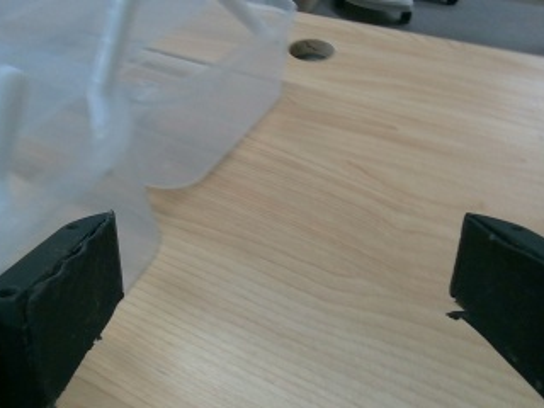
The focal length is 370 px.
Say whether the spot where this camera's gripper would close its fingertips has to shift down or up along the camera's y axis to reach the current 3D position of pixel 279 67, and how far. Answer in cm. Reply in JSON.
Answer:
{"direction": "up", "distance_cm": 12.8}

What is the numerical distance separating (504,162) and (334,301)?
0.192m

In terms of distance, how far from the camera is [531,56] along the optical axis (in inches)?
15.97

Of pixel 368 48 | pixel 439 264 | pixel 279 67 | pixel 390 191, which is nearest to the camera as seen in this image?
pixel 439 264

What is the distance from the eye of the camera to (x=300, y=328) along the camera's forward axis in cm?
21.0

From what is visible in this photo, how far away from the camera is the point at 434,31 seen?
1.666 m

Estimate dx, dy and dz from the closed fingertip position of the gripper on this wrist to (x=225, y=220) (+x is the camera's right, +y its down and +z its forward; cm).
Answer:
(-3.6, 0.5, 14.6)

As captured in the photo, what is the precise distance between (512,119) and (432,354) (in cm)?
24.2

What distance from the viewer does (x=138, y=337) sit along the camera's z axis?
20.4 cm

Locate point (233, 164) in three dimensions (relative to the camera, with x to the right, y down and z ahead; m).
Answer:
(-0.031, -0.032, 0.294)

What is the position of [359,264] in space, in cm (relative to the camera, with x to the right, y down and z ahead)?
(5.5, 3.8, 23.8)

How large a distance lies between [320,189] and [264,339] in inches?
4.74

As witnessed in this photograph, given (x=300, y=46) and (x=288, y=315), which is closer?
(x=288, y=315)

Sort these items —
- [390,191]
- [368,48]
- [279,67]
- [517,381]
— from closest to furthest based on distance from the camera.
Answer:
1. [517,381]
2. [390,191]
3. [279,67]
4. [368,48]

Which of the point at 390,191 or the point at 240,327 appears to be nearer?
the point at 240,327

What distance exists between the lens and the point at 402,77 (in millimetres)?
382

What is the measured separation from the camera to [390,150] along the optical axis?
31.0 cm

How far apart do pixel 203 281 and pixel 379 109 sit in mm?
229

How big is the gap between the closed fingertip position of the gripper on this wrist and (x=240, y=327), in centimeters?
11.8

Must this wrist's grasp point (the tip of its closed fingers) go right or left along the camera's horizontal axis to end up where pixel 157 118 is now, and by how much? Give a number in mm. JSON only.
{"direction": "left", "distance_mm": 71}

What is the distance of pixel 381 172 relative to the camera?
11.55 inches

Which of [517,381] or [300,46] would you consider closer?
[517,381]

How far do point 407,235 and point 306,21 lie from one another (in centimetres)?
33.0

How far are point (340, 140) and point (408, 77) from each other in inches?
5.06

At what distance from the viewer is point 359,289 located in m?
0.227

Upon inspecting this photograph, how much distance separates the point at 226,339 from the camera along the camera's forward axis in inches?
8.06

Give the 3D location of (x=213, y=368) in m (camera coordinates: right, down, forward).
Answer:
(-0.031, 0.087, 0.194)
